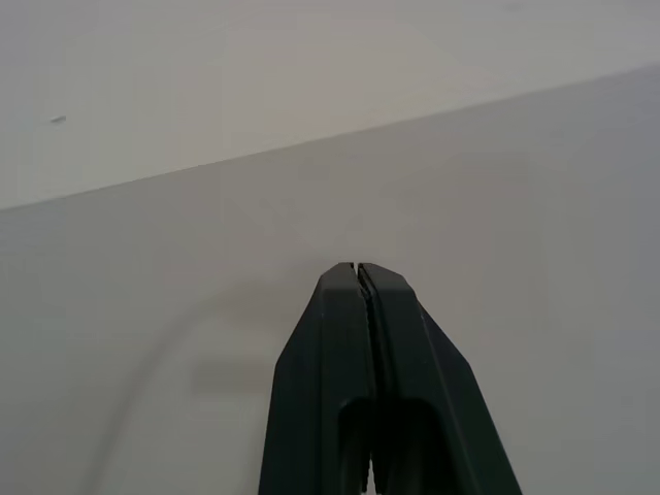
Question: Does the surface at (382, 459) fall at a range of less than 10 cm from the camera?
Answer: yes

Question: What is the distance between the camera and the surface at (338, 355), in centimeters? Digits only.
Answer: 6.4

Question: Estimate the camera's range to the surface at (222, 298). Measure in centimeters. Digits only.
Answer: 19.3

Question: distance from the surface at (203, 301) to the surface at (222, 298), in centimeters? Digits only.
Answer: 0.9

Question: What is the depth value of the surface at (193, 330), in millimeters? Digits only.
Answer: 182

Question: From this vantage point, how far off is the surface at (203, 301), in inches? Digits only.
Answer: 7.6

